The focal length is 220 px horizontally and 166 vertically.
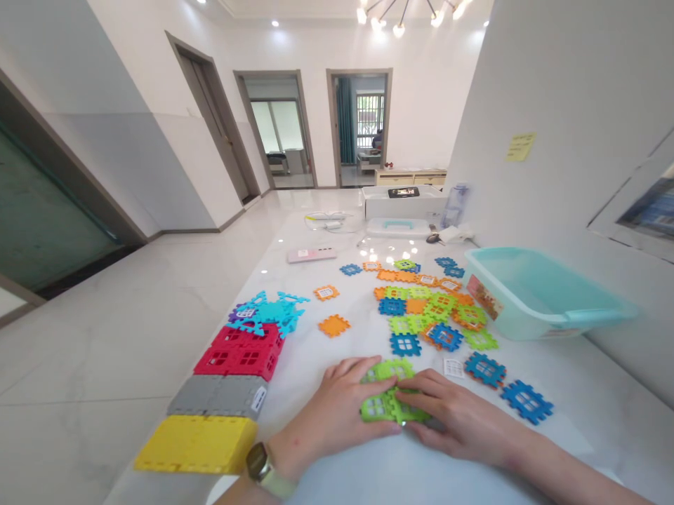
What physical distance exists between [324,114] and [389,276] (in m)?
3.892

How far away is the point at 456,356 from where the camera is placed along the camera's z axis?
1.168 ft

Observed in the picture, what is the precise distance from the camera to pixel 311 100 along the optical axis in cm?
318.7

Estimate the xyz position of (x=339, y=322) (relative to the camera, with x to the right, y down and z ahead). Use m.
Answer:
(0.007, 0.192, 0.450)

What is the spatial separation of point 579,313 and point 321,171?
4.137 meters

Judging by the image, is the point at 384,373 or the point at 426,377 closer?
the point at 426,377

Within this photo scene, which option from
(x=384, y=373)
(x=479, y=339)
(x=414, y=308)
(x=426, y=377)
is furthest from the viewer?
(x=414, y=308)

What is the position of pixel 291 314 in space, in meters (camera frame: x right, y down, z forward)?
(-0.082, 0.153, 0.419)

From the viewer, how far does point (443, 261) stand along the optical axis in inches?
24.45

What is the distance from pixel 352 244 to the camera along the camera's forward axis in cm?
74.5

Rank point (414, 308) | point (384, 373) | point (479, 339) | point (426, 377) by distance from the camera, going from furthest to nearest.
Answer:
1. point (414, 308)
2. point (479, 339)
3. point (384, 373)
4. point (426, 377)

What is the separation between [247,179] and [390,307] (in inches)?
161.26

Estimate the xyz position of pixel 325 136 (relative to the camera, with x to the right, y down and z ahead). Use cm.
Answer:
(-16.7, -243.7, 347.3)

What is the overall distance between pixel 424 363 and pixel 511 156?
2.181ft

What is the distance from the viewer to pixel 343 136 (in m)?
6.361

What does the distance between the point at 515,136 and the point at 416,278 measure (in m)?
0.536

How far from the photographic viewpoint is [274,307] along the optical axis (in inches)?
17.20

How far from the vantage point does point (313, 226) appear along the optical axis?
891 millimetres

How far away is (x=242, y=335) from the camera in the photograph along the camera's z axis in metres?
0.392

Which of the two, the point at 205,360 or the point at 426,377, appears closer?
the point at 426,377

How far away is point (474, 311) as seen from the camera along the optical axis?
0.429 m

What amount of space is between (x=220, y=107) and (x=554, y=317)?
12.723ft
